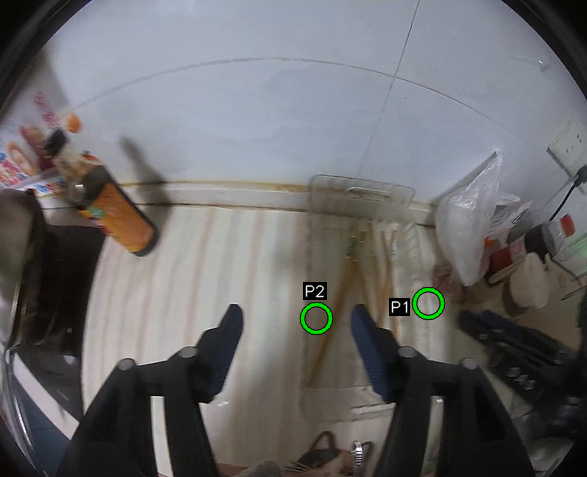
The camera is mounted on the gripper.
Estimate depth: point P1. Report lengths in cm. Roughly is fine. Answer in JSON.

{"result_cm": 31}

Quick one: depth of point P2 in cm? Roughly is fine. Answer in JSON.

{"result_cm": 29}

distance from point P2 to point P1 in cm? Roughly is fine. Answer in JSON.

{"result_cm": 18}

